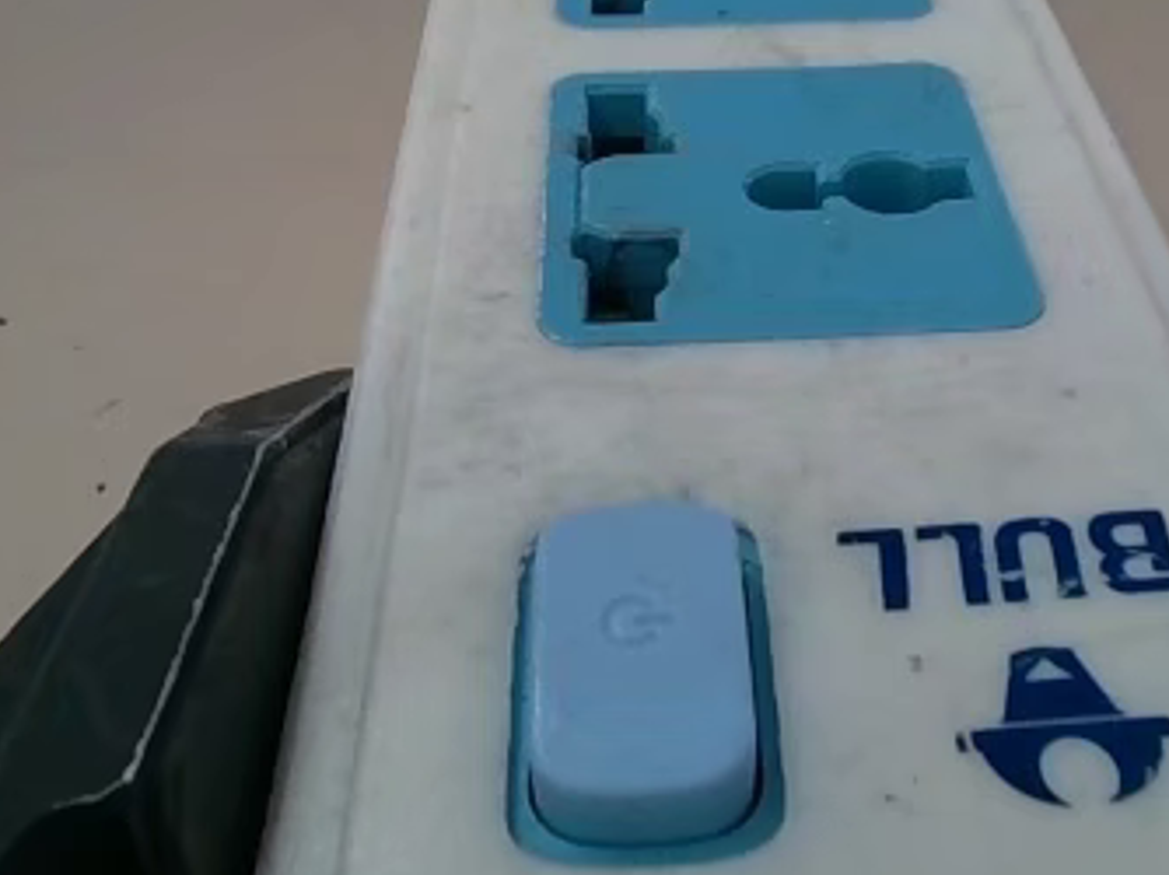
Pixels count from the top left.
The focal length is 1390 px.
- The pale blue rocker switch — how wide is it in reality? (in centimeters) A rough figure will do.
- 1 centimetre
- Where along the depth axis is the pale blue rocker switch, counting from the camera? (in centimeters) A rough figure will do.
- 6 centimetres
